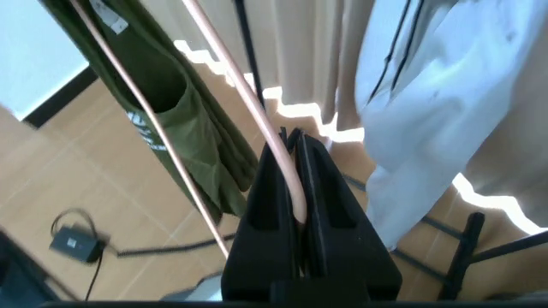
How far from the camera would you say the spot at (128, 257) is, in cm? 110.6
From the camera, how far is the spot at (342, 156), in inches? 44.3
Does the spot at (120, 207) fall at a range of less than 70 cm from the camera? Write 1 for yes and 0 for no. 0
